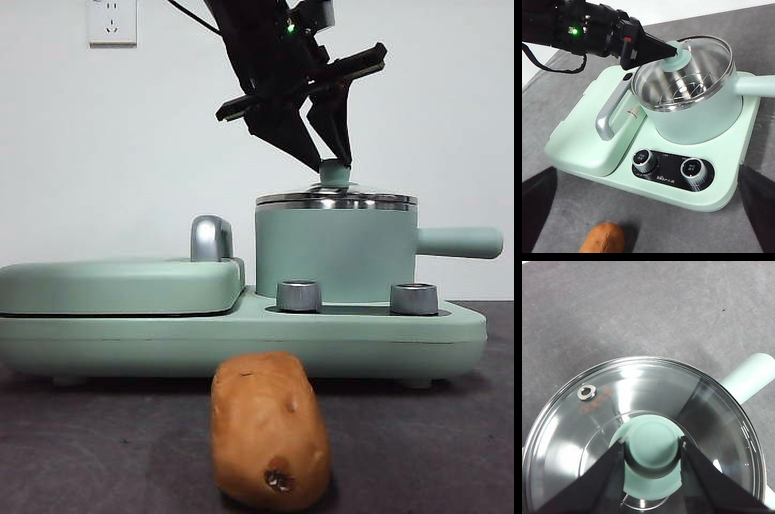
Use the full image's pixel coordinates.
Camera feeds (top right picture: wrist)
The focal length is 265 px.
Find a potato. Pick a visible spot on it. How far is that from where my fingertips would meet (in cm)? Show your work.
Where the fingertips would meet: at (649, 174), depth ≈ 12.3 cm
Potato: at (605, 239), depth ≈ 37.0 cm
Forward = object depth − fingertip depth = 37.0 − 12.3 = 24.7 cm
Right of the fingertips ≈ -5.9 cm
Down from the fingertips ≈ 14.9 cm
Straight-line distance = √(forward² + right² + down²) = √(24.7² + (-5.9)² + 14.9²) = 29.4 cm
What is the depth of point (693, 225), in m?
0.381
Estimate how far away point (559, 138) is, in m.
0.505
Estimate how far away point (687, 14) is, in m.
0.801
